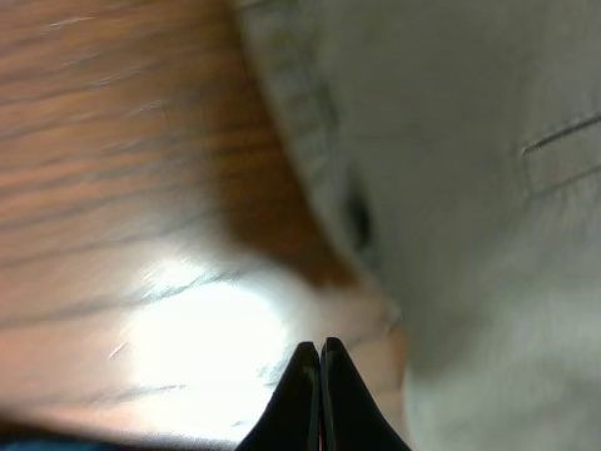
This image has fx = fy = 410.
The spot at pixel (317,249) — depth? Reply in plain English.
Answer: From the lens, the spot at pixel (317,249) is about 11 cm away.
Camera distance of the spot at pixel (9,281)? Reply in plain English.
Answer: Looking through the camera, the spot at pixel (9,281) is about 11 cm away.
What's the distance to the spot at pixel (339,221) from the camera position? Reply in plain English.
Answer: The distance between the lens and the spot at pixel (339,221) is 11 cm.
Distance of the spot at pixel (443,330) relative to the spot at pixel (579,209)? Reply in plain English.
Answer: The actual distance between the spot at pixel (579,209) and the spot at pixel (443,330) is close to 5 cm.
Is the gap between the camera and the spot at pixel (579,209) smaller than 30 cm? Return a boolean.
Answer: true
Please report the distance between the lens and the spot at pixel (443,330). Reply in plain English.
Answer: Seen from the camera, the spot at pixel (443,330) lies at a depth of 12 cm.
